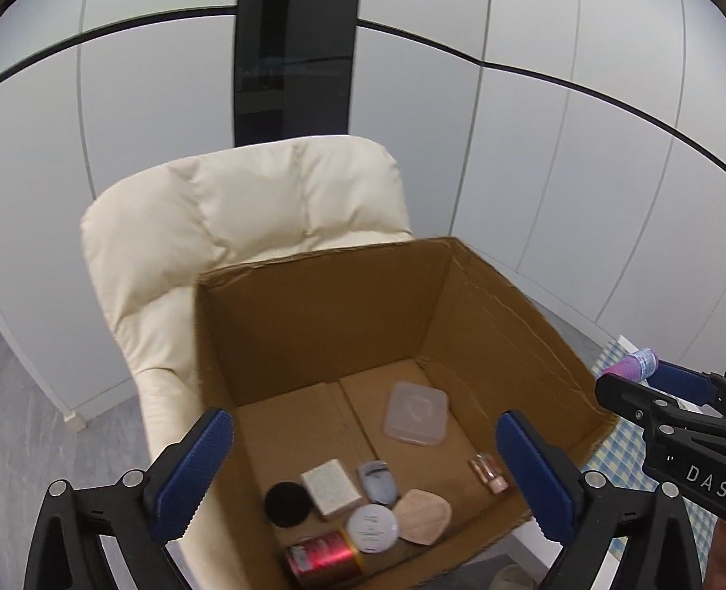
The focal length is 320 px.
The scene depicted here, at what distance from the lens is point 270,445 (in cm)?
35.2

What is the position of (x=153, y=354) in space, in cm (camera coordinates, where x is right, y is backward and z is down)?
(-25.4, -31.6, 6.6)

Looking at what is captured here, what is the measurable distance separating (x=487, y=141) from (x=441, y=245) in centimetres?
125.1

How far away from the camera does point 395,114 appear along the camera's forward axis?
0.995 meters

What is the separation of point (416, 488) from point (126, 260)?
17.77 inches

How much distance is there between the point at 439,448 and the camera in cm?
37.4

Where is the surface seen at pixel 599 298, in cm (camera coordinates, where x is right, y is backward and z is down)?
(106.2, -112.6, -1.1)

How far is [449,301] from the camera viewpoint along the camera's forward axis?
0.404m

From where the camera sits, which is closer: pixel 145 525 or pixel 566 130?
pixel 145 525

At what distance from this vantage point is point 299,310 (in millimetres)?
333

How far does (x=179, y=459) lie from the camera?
0.230 ft

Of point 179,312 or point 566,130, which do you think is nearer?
point 179,312

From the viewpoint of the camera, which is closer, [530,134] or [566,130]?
[566,130]

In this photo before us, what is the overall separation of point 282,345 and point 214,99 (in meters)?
0.646

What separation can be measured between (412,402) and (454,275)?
0.575 feet

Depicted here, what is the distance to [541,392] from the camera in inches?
11.00

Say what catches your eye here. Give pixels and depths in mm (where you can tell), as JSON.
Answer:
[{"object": "pale rectangular block", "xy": [331, 486], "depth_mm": 274}, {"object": "small glass bottle", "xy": [488, 472]}, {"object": "clear plastic case", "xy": [417, 412]}, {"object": "lilac eyelash curler", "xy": [377, 483], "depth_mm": 314}, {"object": "red can", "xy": [324, 564], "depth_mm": 196}, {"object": "white round compact", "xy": [373, 527], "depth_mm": 262}]

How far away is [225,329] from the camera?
301mm
